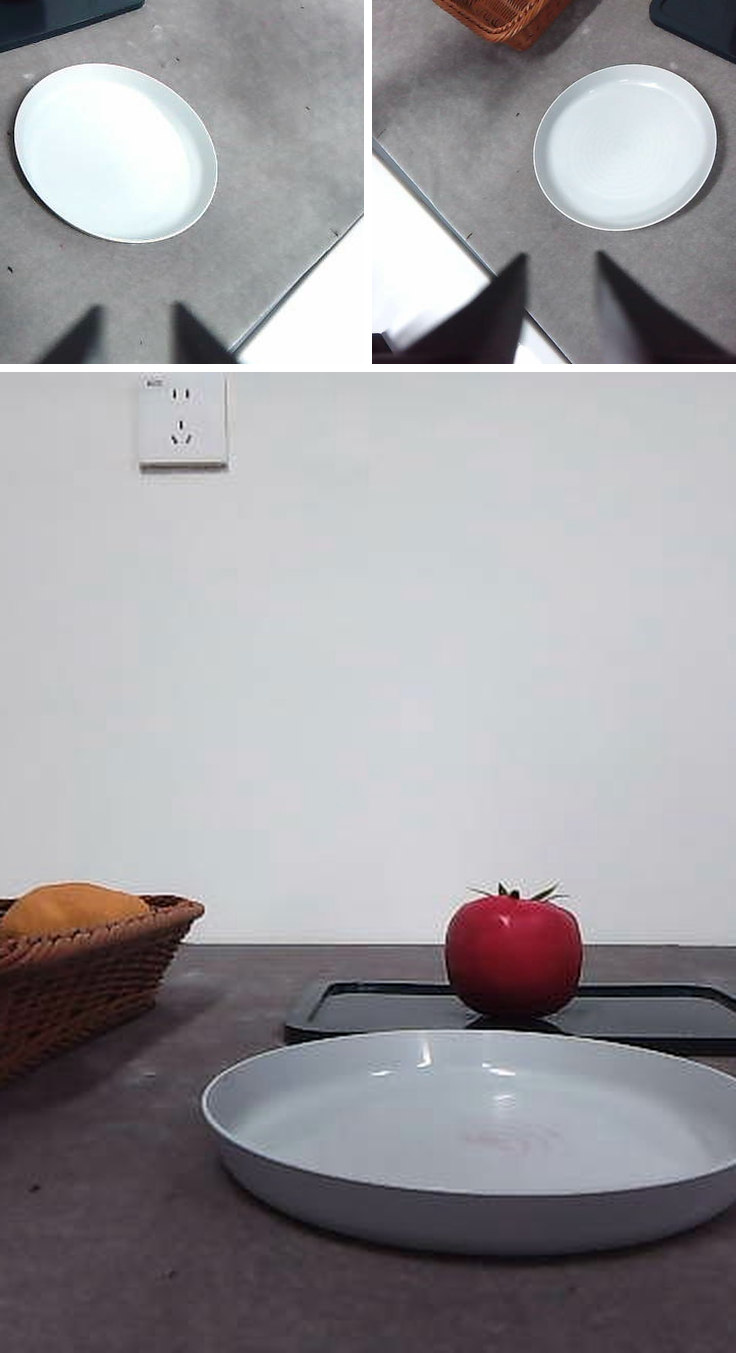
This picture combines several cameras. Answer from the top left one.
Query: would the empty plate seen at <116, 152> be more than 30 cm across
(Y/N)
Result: N
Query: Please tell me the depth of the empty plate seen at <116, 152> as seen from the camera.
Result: About 42.6 cm.
